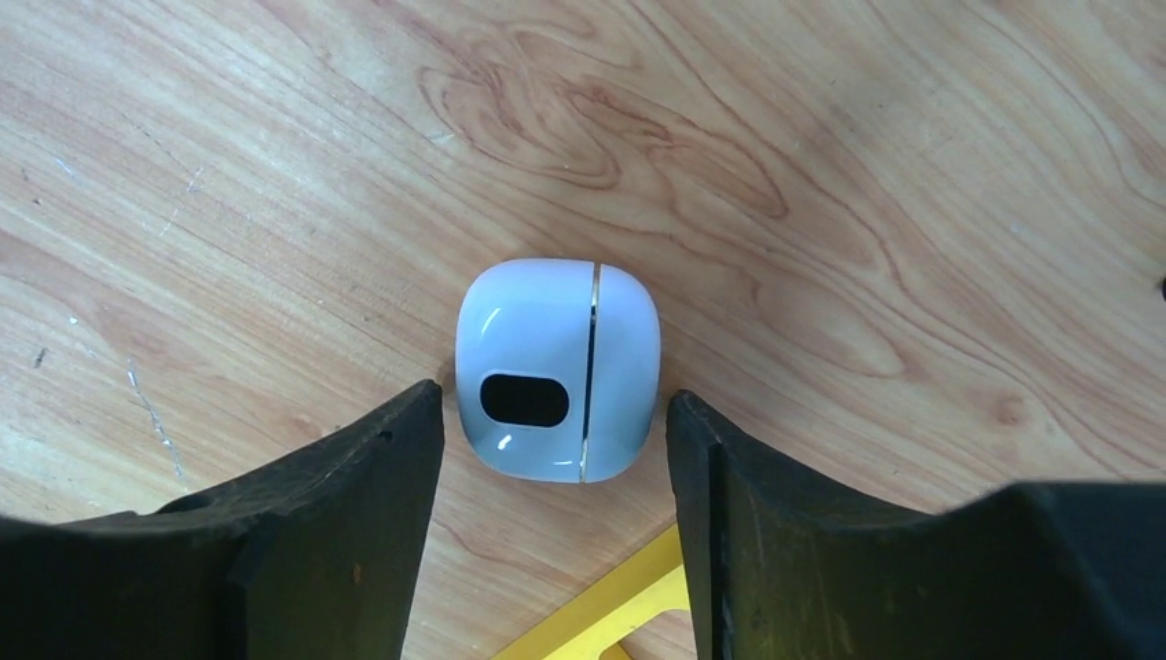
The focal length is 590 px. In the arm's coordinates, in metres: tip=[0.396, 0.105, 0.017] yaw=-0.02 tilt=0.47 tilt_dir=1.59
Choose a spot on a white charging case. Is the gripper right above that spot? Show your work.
White charging case: pixel (556, 358)
Going straight down, the gripper lands at: (553, 397)
Offset right in the image ~ 0.002 m
Offset up in the image ~ 0.020 m
Image right, in the arm's axes = (cos(yaw), sin(yaw)) = (cos(-0.02), sin(-0.02)) = (1.000, -0.020)
Image up, in the arm's axes = (-sin(yaw), cos(yaw)) = (0.020, 1.000)
Move = offset right * image right + offset up * image up = 0.002 * (1.000, -0.020) + 0.020 * (0.020, 1.000) = (0.002, 0.020) m
New position = tip + move = (0.396, 0.105) + (0.002, 0.020) = (0.398, 0.125) m
Distance to move = sqrt(0.002**2 + 0.020**2) = 0.02010 m
Lined up (within 0.02 m)? 0.02010 >= 0.02, so no
